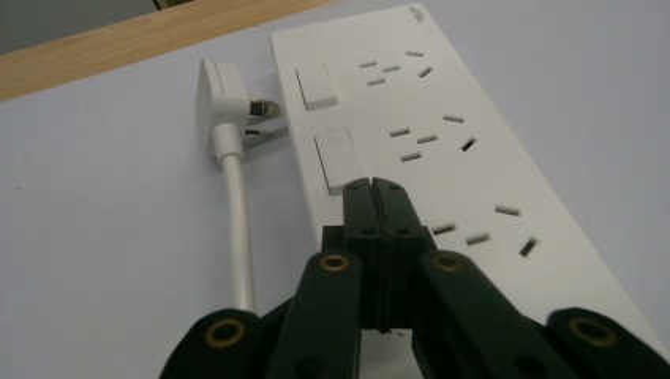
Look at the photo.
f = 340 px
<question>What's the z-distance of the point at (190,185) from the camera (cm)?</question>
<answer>16.3</answer>
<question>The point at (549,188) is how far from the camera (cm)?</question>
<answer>12.0</answer>
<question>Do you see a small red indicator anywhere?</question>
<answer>no</answer>
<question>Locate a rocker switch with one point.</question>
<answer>(340,161)</answer>
